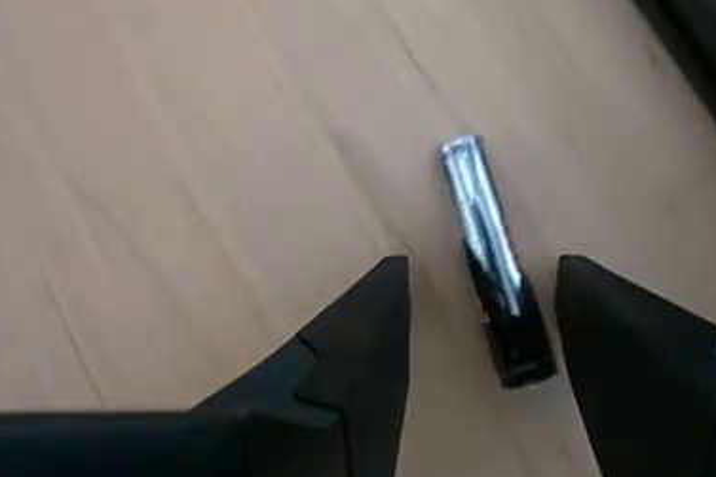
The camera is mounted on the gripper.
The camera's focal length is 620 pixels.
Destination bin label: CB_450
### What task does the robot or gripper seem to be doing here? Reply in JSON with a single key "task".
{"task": "picking up a small cylindrical object from a surface"}

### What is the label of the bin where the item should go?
CB_450

### Measure the lone battery located at [490, 259] for me, longest side. Answer in millimetres. Digits only.
45

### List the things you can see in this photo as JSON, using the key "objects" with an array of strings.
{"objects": ["silver and black cylinder that looks like a battery", "two black gripper fingers", "light wood-grain surface", "dark object at the top right corner"]}

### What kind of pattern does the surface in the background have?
Light wood grain with darker streaks

